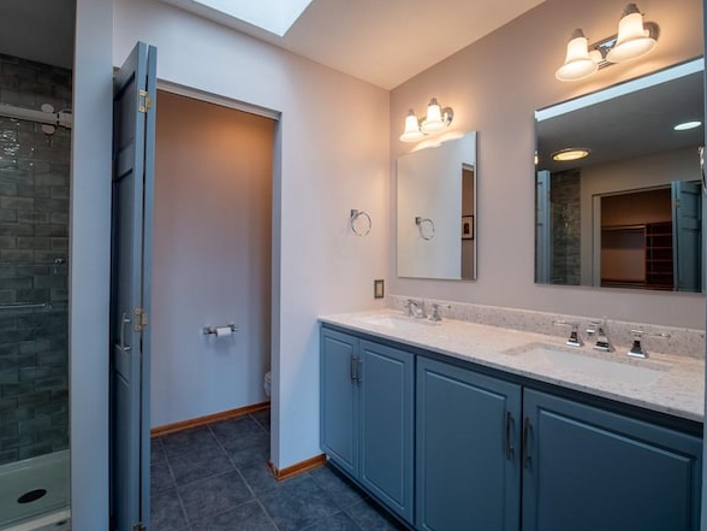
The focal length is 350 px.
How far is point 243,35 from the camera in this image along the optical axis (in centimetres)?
199

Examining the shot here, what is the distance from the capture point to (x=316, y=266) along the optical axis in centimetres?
230

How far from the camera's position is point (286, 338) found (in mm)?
2170

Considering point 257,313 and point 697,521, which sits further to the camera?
point 257,313

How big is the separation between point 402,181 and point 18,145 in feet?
7.96

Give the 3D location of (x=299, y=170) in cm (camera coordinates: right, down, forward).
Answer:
(-34, -60, 221)

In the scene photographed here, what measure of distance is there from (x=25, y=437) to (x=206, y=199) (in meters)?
1.91

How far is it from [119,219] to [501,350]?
5.74ft

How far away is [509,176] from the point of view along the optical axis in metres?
1.93

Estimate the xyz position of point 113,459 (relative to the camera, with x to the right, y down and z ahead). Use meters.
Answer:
(-1.10, 0.89, 1.59)

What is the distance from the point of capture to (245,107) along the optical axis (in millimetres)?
2050

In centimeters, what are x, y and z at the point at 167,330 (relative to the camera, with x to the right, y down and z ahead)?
(-141, 49, 265)

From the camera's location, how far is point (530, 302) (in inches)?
72.3

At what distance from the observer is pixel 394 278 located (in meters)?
2.64

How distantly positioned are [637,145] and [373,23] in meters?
1.42

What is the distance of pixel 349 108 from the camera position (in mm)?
2450

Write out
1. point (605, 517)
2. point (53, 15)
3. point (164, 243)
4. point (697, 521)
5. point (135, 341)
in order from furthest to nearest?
point (164, 243), point (53, 15), point (135, 341), point (605, 517), point (697, 521)

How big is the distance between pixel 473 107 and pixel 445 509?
210 centimetres

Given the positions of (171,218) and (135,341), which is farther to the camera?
(171,218)

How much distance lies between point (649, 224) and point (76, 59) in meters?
2.52

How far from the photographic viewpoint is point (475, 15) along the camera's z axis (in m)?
1.84

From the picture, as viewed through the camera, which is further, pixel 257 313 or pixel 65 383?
pixel 257 313

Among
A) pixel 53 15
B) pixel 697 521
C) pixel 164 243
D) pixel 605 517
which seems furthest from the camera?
pixel 164 243
